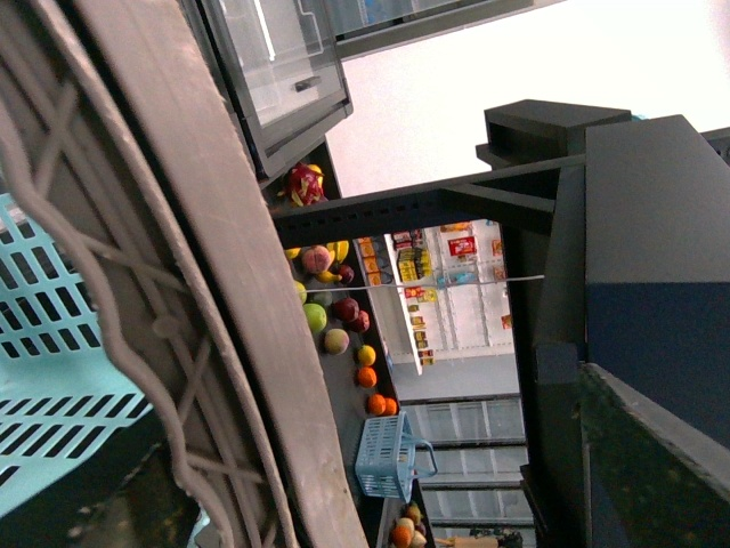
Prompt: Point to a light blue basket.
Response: (x=46, y=344)

